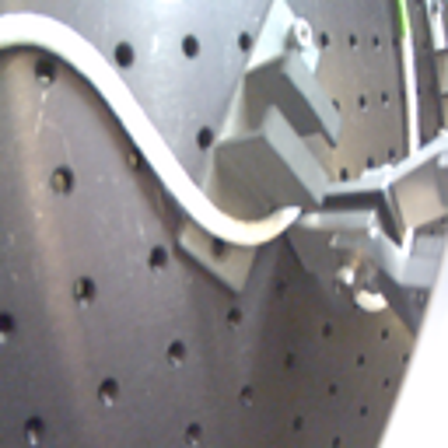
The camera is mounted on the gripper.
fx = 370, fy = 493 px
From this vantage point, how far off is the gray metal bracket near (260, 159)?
Roughly 11.2cm.
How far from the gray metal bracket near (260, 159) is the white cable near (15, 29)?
Roughly 7.7cm.
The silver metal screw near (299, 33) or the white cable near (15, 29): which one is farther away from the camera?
The silver metal screw.
